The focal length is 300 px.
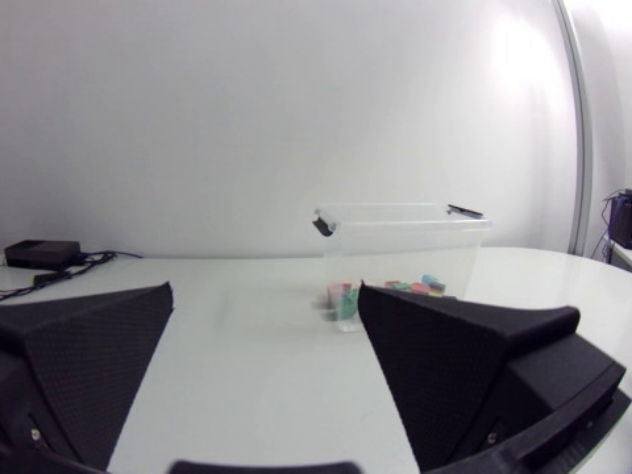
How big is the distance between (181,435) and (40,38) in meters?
1.156

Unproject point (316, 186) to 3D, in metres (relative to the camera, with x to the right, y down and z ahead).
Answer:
(0.003, -0.135, 0.795)

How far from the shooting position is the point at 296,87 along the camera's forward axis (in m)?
0.715

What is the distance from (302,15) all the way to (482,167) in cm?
74.1

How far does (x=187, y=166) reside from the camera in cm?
71.5

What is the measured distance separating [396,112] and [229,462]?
0.859m

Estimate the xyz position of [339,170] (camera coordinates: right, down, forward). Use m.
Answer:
(0.065, -0.178, 0.795)

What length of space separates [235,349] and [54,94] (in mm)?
903

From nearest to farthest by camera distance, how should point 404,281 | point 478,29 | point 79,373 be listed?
point 79,373 < point 404,281 < point 478,29

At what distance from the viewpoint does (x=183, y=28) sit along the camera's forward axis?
23.89 inches

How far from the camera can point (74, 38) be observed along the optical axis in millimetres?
525

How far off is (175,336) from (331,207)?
355 millimetres

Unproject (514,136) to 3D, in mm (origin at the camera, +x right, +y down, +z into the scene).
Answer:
(755, -344, 886)

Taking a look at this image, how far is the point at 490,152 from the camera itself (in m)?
0.879

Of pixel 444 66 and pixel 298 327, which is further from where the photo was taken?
pixel 444 66

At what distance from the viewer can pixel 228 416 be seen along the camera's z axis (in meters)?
0.269

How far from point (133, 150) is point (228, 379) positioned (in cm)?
66.0

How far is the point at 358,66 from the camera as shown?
729 mm

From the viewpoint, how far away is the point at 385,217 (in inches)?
22.84

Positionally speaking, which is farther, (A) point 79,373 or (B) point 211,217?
(B) point 211,217

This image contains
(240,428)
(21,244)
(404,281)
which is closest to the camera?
(240,428)

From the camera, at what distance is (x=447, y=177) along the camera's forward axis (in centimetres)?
86.5

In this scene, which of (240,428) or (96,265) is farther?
(96,265)
